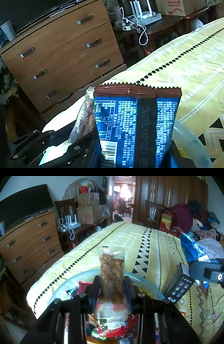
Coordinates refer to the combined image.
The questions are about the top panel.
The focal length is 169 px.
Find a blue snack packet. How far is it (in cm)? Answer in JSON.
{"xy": [137, 135], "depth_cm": 9.9}
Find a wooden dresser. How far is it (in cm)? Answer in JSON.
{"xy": [68, 56], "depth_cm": 103.5}
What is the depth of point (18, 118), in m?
0.889
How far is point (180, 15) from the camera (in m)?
1.330
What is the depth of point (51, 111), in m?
1.128
